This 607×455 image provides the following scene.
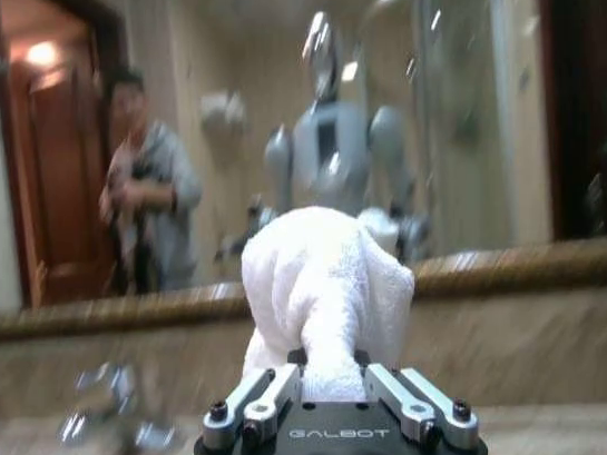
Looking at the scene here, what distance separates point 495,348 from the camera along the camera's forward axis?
477mm

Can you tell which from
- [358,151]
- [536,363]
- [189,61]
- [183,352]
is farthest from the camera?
[189,61]

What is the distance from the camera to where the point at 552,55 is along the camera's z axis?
53.67 inches

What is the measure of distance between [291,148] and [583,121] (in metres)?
1.07

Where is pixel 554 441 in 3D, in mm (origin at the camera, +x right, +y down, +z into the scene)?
(293, 188, 406)

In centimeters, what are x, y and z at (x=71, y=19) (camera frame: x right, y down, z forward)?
(-121.5, -81.7, 191.8)

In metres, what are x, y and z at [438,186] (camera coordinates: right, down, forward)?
(0.984, -0.223, 2.618)

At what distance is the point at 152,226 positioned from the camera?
1.72 meters

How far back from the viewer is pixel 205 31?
246.6cm

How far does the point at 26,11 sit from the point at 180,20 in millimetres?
760

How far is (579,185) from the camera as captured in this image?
1.34 meters

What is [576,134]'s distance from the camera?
1.33 metres

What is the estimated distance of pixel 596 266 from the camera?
1.469 ft

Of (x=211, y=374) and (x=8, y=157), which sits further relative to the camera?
(x=8, y=157)

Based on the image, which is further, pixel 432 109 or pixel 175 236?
pixel 432 109

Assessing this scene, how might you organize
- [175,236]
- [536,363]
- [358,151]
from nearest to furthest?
[536,363] → [358,151] → [175,236]

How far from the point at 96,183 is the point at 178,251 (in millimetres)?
745

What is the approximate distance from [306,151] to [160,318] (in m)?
0.75

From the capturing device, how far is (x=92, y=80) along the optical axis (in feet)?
6.80

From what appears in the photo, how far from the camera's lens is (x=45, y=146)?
2090 millimetres

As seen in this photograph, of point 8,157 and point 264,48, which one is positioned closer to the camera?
point 8,157

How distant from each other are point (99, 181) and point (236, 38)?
4.166 ft

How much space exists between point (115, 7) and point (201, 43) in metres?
0.54
